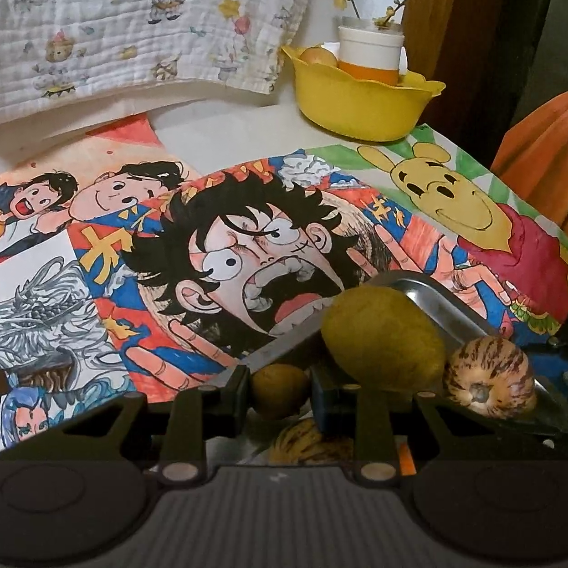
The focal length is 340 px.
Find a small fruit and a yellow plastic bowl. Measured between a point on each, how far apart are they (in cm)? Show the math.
Small fruit: at (279, 388), depth ≈ 13.4 cm
Yellow plastic bowl: at (363, 110), depth ≈ 34.9 cm
Difference across the image ≈ 27.1 cm
Depth difference = 34.9 − 13.4 = 21.5 cm
Distance = √(difference across the image² + depth difference²) = √(27.1² + 21.5²) = 34.6 cm
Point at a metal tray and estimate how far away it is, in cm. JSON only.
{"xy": [459, 324], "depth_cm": 21.6}
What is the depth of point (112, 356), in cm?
18.0
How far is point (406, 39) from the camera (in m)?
0.399
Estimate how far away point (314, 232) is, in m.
0.274
